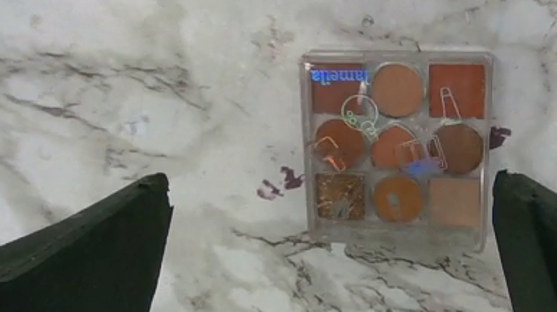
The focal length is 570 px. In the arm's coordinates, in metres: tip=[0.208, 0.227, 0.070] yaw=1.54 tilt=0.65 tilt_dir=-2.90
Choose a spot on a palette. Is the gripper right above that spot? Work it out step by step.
Palette: pixel (395, 118)
Going straight down, the gripper lands at: (368, 135)
Error right in the image ≈ 0.009 m
Error up in the image ≈ 0.006 m
Image right, in the arm's axes = (cos(yaw), sin(yaw)) = (cos(1.54), sin(1.54)) = (0.031, 1.000)
Image up, in the arm's axes = (-sin(yaw), cos(yaw)) = (-1.000, 0.031)
Move = error right × image right + error up × image up = 0.009 × (0.031, 1.000) + 0.006 × (-1.000, 0.031) = (-0.006, 0.009) m
New position = tip + move = (0.208, 0.227) + (-0.006, 0.009) = (0.202, 0.236) m
Length of the move = √((-0.006)² + 0.009²) = 0.011 m
Lined up (within 0.02 m)? 0.011 < 0.02, so yes
